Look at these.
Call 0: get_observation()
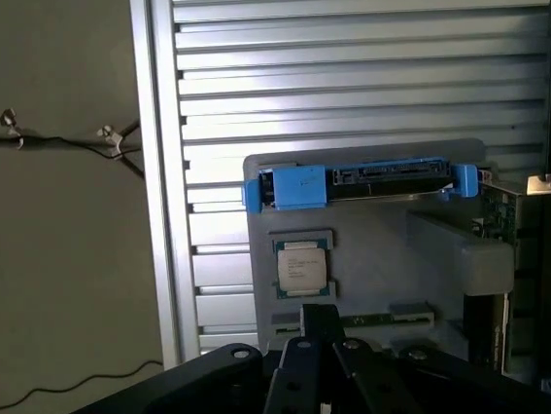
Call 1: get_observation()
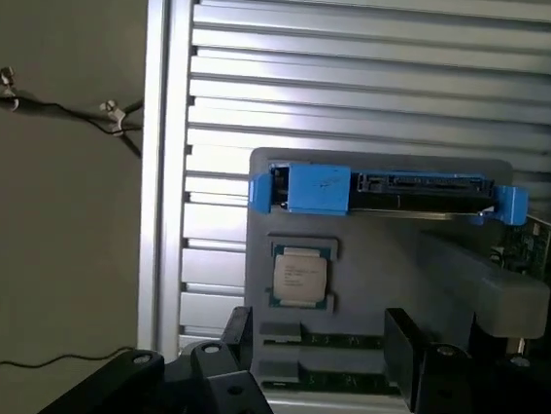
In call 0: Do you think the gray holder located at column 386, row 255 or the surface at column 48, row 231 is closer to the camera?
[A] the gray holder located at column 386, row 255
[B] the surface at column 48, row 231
[A] the gray holder located at column 386, row 255
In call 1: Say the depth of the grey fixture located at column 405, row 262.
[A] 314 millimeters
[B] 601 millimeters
[A] 314 millimeters
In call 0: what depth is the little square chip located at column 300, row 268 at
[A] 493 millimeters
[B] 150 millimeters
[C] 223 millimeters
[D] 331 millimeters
[D] 331 millimeters
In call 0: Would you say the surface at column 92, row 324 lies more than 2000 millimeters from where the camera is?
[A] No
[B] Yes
[A] No
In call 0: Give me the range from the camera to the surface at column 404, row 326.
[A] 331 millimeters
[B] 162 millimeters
[A] 331 millimeters
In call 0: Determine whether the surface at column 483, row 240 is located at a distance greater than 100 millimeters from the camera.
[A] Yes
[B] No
[A] Yes
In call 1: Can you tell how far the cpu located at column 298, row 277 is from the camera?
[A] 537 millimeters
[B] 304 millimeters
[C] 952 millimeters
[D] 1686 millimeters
[B] 304 millimeters
